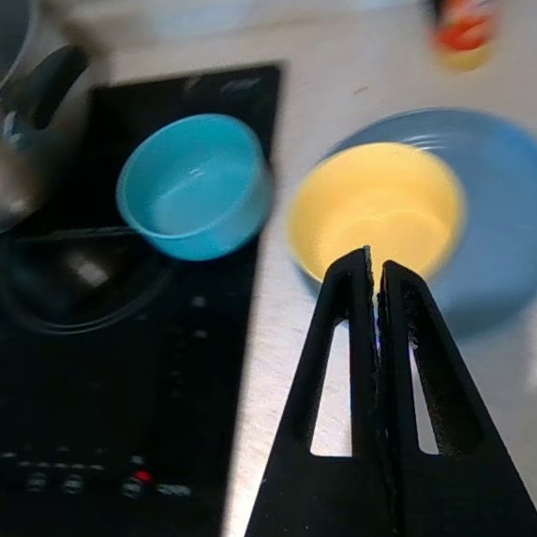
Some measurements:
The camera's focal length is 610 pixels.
1. How wide do my fingers need to spread to hold the teal bowl @ (x=193, y=186), in centimeters?
Approx. 11.6 centimeters.
